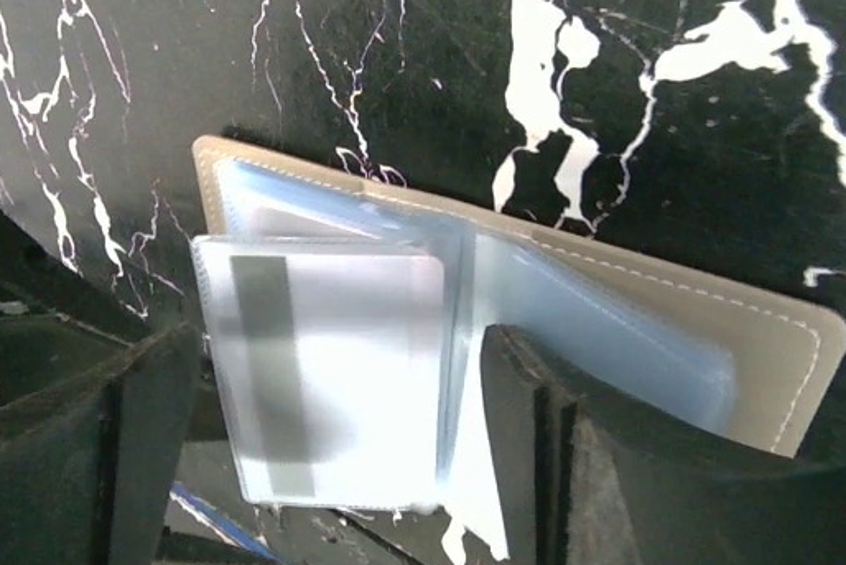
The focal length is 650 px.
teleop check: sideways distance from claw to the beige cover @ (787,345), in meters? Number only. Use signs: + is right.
0.085
